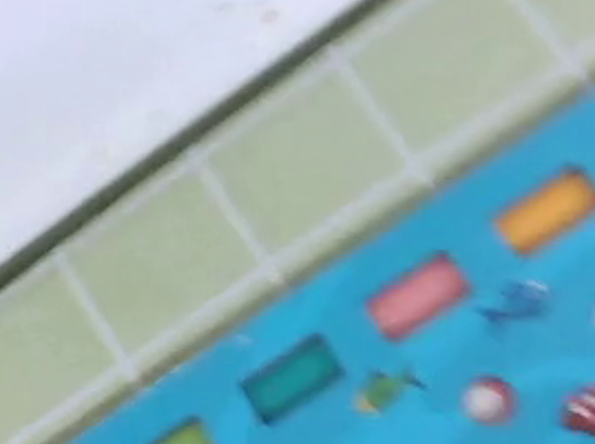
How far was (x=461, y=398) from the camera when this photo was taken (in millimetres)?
348

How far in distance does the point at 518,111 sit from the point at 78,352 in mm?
140

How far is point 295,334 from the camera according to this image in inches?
14.19

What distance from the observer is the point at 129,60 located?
380 millimetres

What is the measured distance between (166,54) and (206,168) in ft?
0.115

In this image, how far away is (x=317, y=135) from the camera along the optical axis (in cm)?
38.6

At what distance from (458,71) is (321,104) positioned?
3.9cm

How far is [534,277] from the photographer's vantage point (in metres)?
0.354

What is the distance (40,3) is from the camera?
1.157ft

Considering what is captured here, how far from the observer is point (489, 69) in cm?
38.1

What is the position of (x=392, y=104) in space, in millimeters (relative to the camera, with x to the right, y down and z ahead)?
(27, -33, 384)

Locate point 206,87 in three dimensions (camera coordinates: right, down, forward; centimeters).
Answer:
(-2.7, -4.0, 39.4)

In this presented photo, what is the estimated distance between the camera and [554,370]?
34.7 cm

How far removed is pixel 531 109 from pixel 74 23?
0.126 meters

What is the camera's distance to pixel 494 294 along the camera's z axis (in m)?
0.355

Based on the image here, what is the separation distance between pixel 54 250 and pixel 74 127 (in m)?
0.037

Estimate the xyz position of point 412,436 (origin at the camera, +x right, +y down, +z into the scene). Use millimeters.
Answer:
(29, 55, 348)

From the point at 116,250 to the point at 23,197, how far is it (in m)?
0.032
